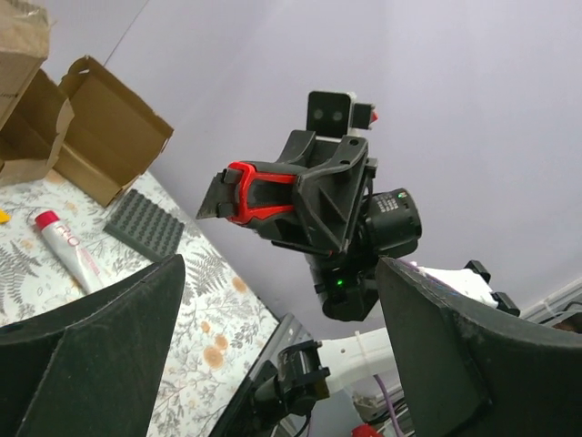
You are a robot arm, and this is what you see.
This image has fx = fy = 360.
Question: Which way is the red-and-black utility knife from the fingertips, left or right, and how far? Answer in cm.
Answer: 1.4 cm to the left

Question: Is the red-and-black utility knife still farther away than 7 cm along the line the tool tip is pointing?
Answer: nope

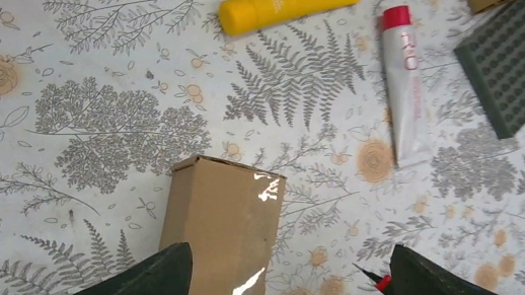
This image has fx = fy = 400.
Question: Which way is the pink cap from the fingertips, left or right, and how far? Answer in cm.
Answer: 10.1 cm to the right

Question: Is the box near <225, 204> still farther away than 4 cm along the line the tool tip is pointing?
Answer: yep

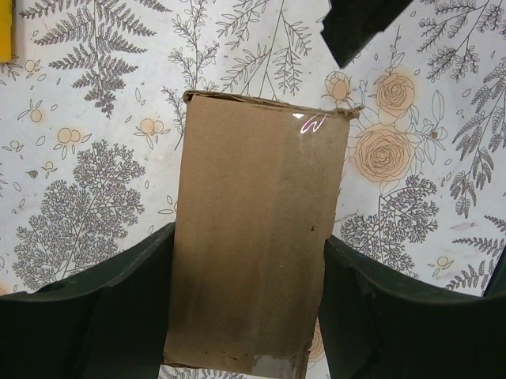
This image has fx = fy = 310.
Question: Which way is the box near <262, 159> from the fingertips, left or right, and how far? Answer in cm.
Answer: 0.7 cm to the right

